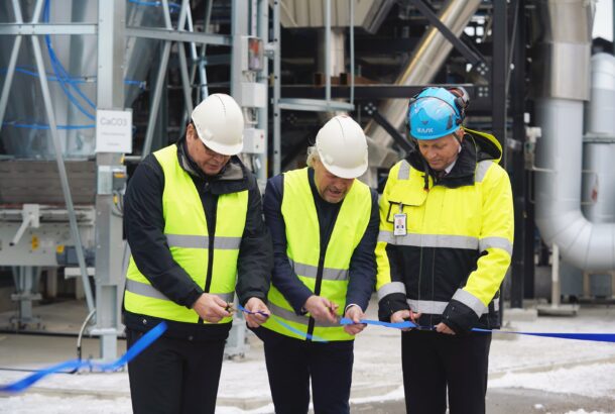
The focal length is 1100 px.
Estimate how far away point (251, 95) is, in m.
9.27
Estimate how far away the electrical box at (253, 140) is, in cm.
932.8
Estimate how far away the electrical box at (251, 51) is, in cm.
932.8
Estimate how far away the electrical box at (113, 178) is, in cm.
852.3
